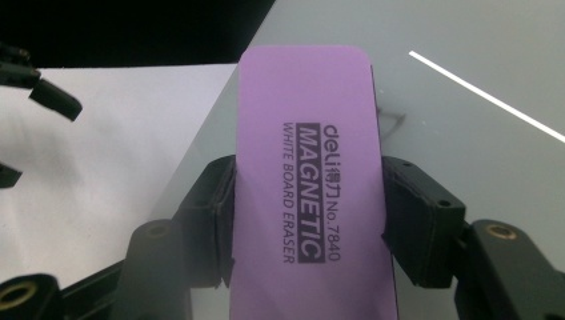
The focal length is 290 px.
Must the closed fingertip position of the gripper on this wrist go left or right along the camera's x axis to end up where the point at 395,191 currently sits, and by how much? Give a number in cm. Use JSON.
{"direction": "right", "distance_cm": 2.4}

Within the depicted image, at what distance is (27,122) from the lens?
326 mm

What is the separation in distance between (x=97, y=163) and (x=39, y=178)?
51 mm

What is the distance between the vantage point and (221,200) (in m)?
0.075

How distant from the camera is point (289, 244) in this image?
0.088 meters

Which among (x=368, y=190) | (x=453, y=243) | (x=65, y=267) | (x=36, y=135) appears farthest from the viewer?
(x=36, y=135)

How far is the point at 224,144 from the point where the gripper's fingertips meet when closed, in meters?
0.119

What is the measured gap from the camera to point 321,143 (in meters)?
0.094

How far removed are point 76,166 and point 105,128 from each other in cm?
6.6

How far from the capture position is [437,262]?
71 millimetres

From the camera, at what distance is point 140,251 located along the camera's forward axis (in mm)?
60

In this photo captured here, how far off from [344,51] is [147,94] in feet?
1.291

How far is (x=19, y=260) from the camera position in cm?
22.8

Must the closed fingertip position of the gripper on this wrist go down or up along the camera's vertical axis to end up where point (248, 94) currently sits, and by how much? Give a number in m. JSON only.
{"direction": "up", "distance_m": 0.029}

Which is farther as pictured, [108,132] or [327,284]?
[108,132]

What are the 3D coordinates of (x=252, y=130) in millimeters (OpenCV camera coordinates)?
(-10, -10, 96)

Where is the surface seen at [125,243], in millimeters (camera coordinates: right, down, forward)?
(-142, 76, 262)

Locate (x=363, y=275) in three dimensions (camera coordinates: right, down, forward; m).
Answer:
(0.024, 0.034, 0.086)

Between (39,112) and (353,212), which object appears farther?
(39,112)

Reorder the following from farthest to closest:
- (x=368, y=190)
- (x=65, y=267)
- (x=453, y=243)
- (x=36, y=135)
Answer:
1. (x=36, y=135)
2. (x=65, y=267)
3. (x=368, y=190)
4. (x=453, y=243)

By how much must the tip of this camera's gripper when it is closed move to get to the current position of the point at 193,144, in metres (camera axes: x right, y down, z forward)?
(-0.082, -0.019, 0.129)

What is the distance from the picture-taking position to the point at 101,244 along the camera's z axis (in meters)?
0.255

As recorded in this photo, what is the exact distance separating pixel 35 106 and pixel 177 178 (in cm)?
24.0

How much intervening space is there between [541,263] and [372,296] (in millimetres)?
42

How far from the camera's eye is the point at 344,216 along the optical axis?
8.9 centimetres

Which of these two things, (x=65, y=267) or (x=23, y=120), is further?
(x=23, y=120)

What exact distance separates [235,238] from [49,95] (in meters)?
0.278
